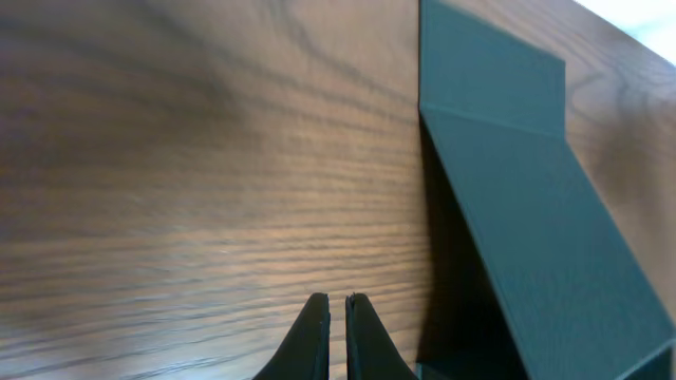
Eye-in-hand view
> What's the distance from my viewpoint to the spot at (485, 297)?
0.265 m.
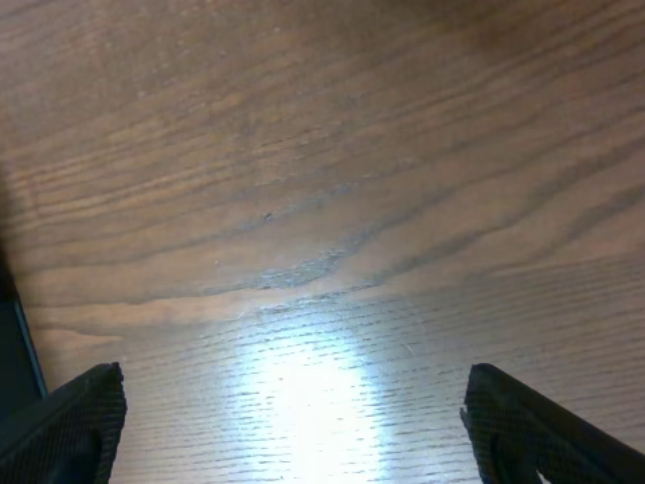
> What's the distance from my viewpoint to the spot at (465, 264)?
0.222 m.
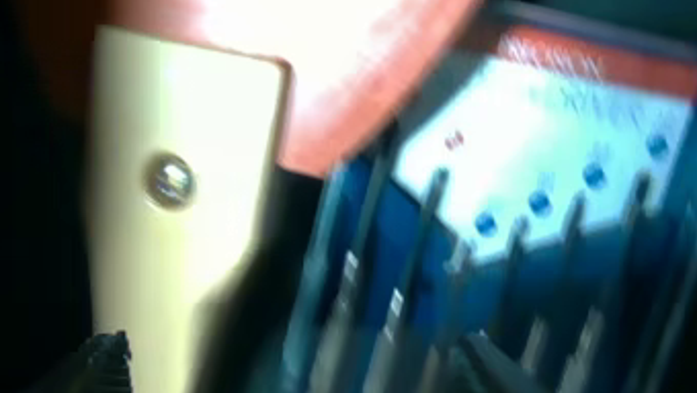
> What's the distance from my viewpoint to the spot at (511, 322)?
0.151 m.
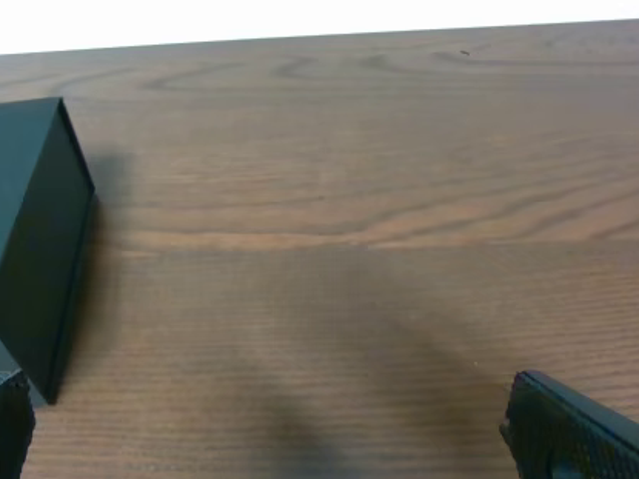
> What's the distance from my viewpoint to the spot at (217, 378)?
0.260 m.
